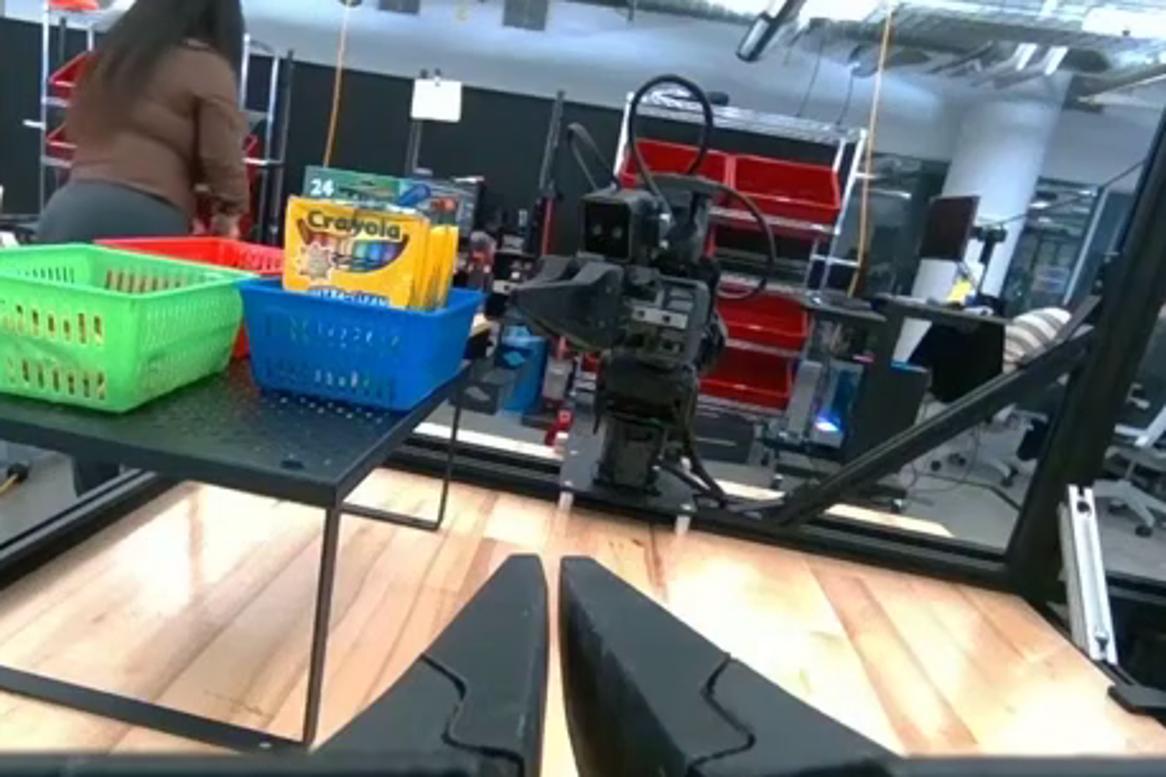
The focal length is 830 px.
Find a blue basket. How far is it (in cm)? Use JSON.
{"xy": [347, 350], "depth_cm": 43.5}
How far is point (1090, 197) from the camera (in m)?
3.871
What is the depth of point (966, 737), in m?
0.483
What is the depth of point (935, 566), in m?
0.733
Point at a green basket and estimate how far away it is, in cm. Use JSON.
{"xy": [85, 324], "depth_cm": 35.0}
